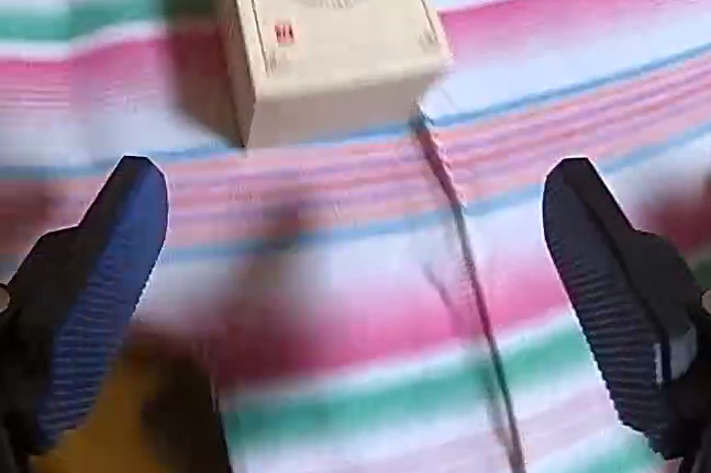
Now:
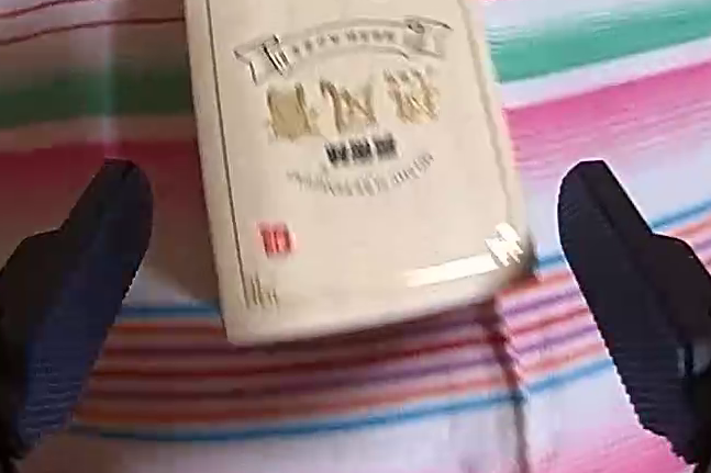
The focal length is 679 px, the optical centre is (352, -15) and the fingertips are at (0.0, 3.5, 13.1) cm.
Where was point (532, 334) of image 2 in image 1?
[463, 169]
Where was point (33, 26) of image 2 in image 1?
out of view
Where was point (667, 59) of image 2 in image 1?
out of view
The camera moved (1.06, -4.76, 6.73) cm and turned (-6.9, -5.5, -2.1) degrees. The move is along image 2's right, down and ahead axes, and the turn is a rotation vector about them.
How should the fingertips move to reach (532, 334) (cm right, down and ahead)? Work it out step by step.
In image 1: (463, 169)
Lens distortion: too large to triangulate
Depth by eye ≈ 14.0 cm
Right of the camera ≈ 4.2 cm
Down from the camera ≈ 8.2 cm
From the fingertips = (right, down, depth) − fingertips = (4.2, 8.2, 14.0) − (0.0, 3.5, 13.1) = (4.2, 4.7, 0.9) cm
Would the fingertips close on that exact spot? no
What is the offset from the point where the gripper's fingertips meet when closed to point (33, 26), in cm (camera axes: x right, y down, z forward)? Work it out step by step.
In image 1: out of view, so can't triangulate
Depth by eye ≈ 16.3 cm
Right of the camera ≈ -8.3 cm
Down from the camera ≈ 1.1 cm
From the fingertips = (right, down, depth) − fingertips = (-8.3, 1.1, 16.3) − (0.0, 3.5, 13.1) = (-8.3, -2.4, 3.2) cm
Would the fingertips close on that exact spot? no
